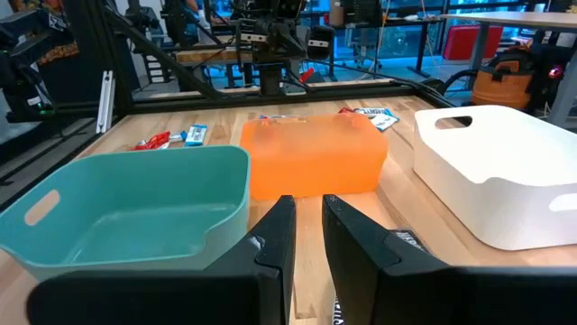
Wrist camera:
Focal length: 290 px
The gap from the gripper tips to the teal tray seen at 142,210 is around 311 mm.
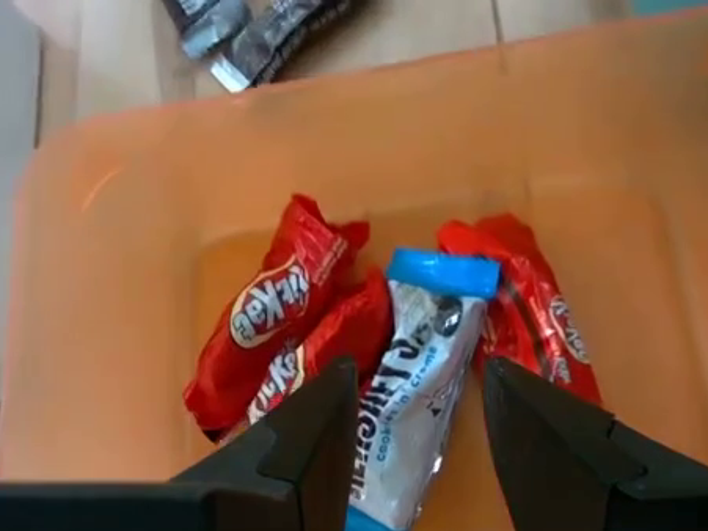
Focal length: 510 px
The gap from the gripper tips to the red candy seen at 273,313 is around 57 mm.
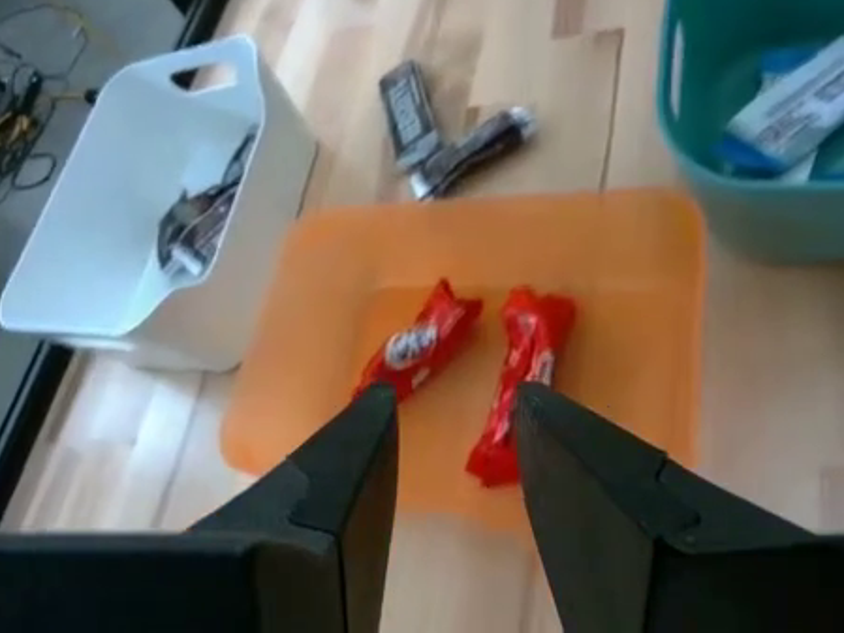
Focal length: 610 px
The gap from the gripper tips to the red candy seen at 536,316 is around 163 mm.
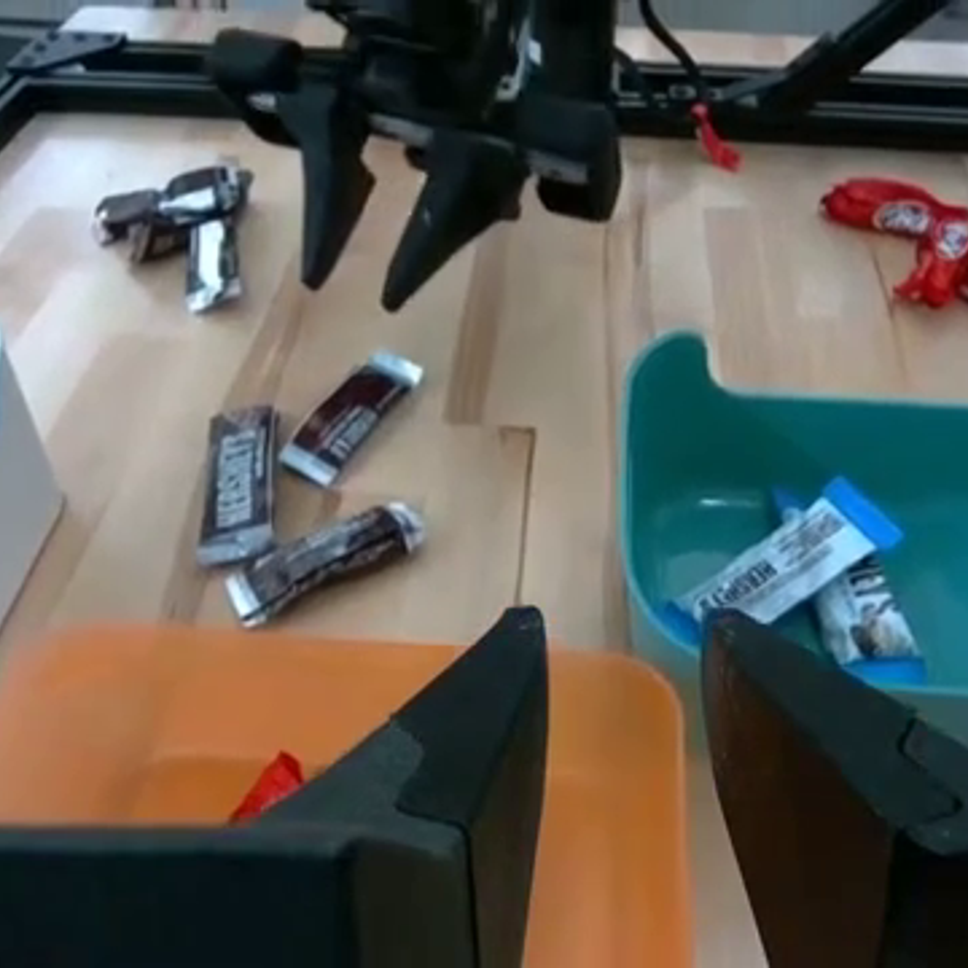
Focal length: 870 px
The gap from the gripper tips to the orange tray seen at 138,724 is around 224 mm.
